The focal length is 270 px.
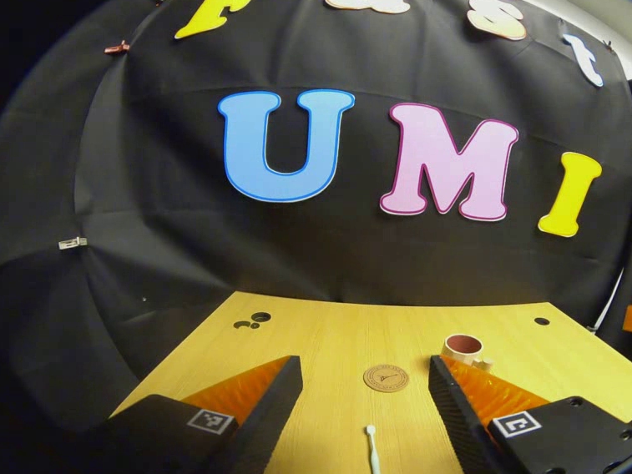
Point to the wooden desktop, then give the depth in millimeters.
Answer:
(336, 345), 579 millimeters

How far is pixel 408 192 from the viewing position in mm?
619

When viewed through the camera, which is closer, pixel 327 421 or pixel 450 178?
pixel 327 421

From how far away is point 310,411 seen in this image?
37.0 centimetres

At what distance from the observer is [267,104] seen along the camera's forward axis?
56.5 cm

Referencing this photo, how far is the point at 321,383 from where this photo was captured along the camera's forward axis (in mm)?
448

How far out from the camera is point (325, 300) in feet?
2.60

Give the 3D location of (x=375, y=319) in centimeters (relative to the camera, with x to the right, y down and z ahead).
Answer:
(15.7, 25.9, 69.1)

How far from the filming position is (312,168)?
0.62 metres

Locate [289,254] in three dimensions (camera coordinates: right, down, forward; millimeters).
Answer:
(-75, 55, 732)

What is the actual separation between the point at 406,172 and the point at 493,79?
1.327 feet

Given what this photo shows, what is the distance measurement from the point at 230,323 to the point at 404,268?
50.6 cm

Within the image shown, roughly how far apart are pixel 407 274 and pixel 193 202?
25.32 inches

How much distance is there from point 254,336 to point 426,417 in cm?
43.4

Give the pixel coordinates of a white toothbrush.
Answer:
(375, 465)

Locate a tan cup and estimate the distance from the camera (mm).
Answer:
(464, 347), 427 mm

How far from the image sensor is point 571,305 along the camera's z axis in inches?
25.97

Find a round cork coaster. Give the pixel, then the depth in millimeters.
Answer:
(386, 376), 459 millimeters

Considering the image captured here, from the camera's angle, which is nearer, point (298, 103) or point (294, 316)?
point (298, 103)

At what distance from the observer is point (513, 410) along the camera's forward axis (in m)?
0.06
